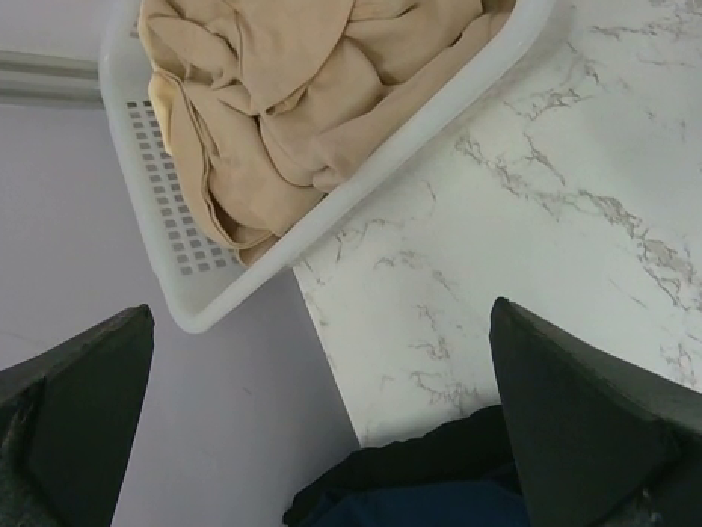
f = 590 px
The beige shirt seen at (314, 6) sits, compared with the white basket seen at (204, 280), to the right in the photo.
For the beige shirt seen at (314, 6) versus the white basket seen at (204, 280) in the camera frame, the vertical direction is up.
